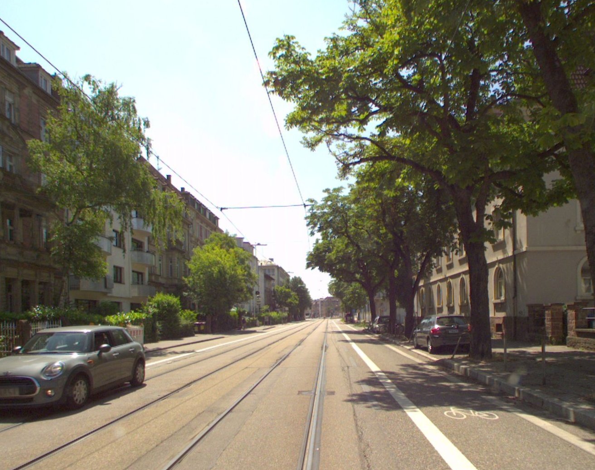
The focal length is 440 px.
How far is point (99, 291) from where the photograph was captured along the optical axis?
32.6 meters

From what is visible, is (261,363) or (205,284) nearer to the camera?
(261,363)

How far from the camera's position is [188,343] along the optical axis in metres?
26.9

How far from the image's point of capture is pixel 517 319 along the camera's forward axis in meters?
19.5

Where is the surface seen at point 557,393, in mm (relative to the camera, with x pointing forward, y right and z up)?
(7060, 4523, -2676)

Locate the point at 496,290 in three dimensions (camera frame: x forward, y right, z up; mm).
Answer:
(22255, 10395, -2864)

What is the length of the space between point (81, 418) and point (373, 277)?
39142mm

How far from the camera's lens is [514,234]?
20228mm

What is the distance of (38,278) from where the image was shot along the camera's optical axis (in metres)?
24.2

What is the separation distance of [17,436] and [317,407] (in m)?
4.26

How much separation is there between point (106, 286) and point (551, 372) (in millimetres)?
29915

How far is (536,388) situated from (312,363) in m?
7.38

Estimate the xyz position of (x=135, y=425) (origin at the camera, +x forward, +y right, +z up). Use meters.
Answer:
(6.08, -2.32, -2.69)

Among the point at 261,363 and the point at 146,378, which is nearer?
the point at 146,378

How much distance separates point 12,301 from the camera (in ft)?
73.3

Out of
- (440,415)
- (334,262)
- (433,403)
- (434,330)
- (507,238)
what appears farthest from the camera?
(334,262)

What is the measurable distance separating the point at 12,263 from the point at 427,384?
21.1 m

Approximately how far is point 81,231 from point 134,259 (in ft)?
54.2

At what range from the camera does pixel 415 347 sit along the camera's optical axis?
18737mm

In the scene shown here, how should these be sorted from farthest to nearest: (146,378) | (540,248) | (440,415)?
(540,248), (146,378), (440,415)

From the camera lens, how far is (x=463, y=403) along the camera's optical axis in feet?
23.1

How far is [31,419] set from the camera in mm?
6982

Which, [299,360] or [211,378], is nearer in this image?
[211,378]
